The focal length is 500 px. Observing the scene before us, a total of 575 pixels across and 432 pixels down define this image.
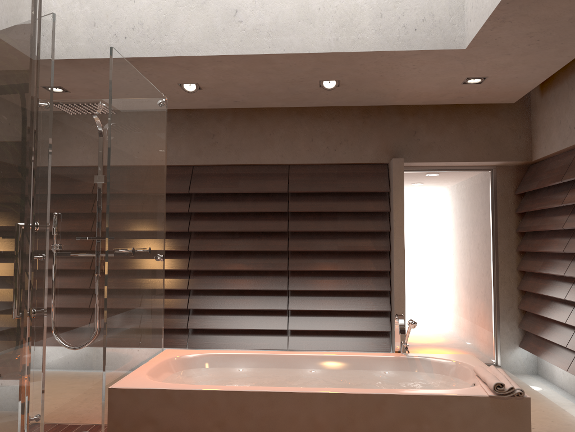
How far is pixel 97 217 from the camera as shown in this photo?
133 inches

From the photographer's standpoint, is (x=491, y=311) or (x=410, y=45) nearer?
(x=410, y=45)

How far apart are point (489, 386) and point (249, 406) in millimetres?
1136

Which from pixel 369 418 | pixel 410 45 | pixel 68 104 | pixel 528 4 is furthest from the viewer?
pixel 410 45

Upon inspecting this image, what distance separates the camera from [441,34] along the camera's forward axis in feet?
10.9

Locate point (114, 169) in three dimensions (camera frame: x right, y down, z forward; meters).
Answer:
(-0.88, -0.24, 2.55)

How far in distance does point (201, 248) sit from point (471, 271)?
8.92ft

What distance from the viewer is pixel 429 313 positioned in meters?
5.04

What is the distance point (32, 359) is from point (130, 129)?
1283mm

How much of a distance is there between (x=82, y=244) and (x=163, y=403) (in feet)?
4.77

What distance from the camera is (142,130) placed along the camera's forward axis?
9.69ft

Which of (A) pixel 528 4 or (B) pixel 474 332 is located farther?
(B) pixel 474 332

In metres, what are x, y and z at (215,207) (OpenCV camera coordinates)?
(-0.71, -0.09, 4.91)

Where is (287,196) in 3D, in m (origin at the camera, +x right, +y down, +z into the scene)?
(0.00, -0.19, 4.93)

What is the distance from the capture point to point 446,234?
5.08 m

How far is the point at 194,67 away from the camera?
368 centimetres

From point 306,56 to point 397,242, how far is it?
196 cm

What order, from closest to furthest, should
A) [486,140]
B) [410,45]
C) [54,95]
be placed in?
1. [410,45]
2. [54,95]
3. [486,140]

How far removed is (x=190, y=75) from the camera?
3835 millimetres

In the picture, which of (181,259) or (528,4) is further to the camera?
(181,259)

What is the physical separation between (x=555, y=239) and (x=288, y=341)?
8.54 feet

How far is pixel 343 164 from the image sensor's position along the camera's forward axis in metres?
4.99

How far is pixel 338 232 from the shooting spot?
489 centimetres
